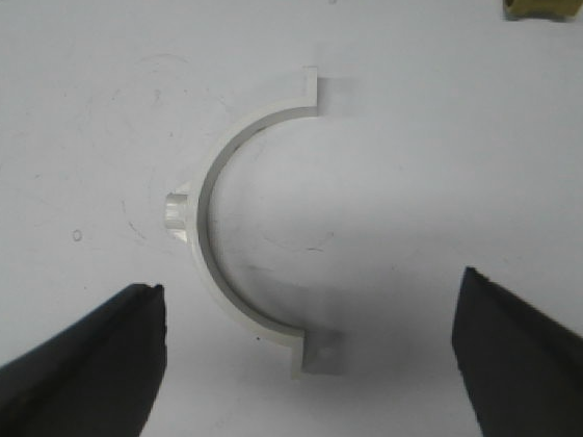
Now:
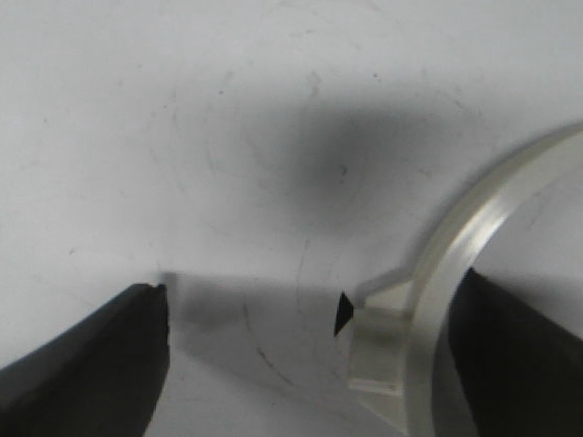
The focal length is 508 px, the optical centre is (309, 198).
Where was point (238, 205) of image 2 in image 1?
[120, 152]
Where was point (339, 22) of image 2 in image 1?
[168, 67]
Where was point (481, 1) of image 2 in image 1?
[232, 58]
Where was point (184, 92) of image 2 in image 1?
[95, 99]
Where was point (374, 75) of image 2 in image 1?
[185, 90]
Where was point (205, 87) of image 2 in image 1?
[105, 97]
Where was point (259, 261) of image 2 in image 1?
[130, 178]
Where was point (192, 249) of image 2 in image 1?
[97, 173]
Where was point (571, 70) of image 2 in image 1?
[272, 87]
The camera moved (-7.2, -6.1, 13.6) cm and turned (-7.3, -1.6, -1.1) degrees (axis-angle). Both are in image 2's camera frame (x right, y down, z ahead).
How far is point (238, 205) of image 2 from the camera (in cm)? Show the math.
Match in image 1: (120, 152)
Lens distortion: small
With the camera's turn undone = (120, 152) rotated by (7.3, 1.6, 1.1) degrees = (134, 83)
Shift in y = 83 - 205 = -122 px
Pixels from centre = 83 - 198 = -115 px
Depth = (focal length * move down - pixels from centre * move ahead) / shift = (508 * (-6.1) - (-115) * 13.6) / (-122) = (-3098.8 - (-1564)) / (-122) = -1534.8 / (-122) = 12.6 cm
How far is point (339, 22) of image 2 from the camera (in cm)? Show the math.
Match in image 1: (168, 67)
Lens distortion: small
With the camera's turn undone = (168, 67) rotated by (7.3, 1.6, 1.1) degrees = (181, -6)
Shift in x = 181 - 339 = -158 px
Pixels from centre = 181 - 309 = -128 px
Depth = (focal length * move right - pixels from centre * move ahead) / shift = (508 * (-7.2) - (-128) * 13.6) / (-158) = (-3657.6 - (-1740.8)) / (-158) = -1916.8 / (-158) = 12.1 cm
